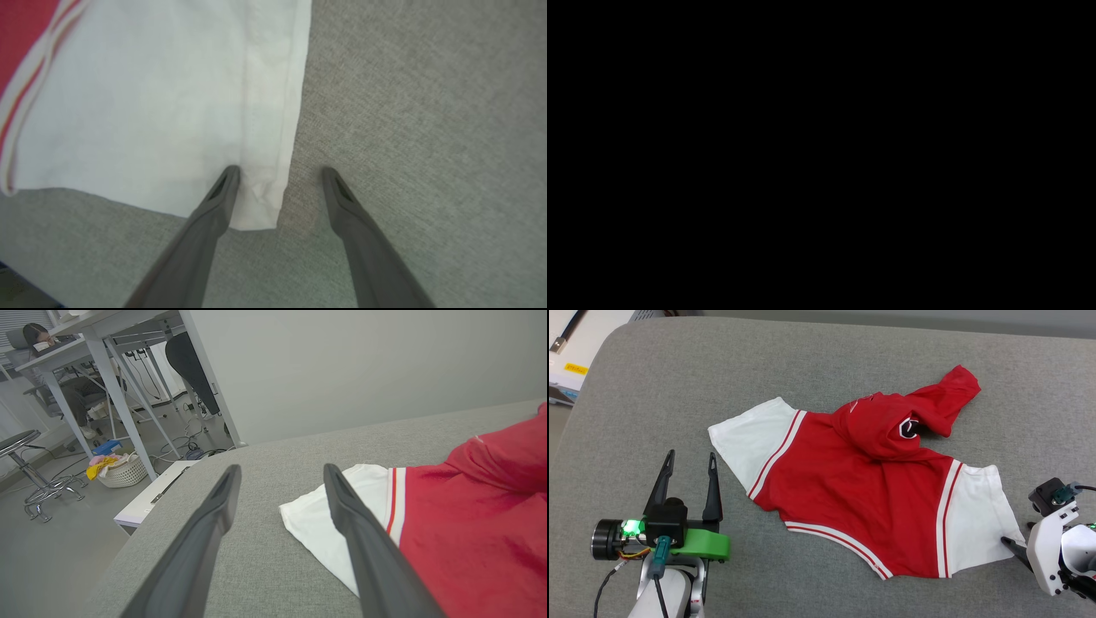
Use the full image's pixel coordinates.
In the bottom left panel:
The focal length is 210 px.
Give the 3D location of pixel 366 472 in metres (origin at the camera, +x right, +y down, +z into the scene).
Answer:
(0.115, 0.018, 0.252)

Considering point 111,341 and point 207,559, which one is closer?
point 207,559

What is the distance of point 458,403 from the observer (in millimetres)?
550

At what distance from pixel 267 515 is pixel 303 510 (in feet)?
0.157

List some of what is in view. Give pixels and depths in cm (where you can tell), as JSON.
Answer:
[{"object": "laundry basket", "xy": [121, 469], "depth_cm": 113.6}, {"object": "metal stool", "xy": [35, 476]}, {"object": "person", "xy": [65, 391]}]

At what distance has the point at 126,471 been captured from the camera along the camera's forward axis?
1153 mm

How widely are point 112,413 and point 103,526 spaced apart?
1749 millimetres

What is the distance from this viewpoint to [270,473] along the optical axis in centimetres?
33.0

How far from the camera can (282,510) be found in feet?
0.786

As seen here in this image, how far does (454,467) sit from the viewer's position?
21.3cm

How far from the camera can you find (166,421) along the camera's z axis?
220.0 centimetres

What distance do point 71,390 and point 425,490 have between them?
2.578m

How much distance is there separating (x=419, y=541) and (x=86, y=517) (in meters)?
1.500

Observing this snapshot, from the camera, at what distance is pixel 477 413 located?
0.329 meters

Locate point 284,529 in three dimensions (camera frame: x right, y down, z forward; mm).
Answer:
(13, 82, 234)

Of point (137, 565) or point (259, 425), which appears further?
point (259, 425)

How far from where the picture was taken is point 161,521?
1.065 ft

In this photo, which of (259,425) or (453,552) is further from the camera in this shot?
(259,425)
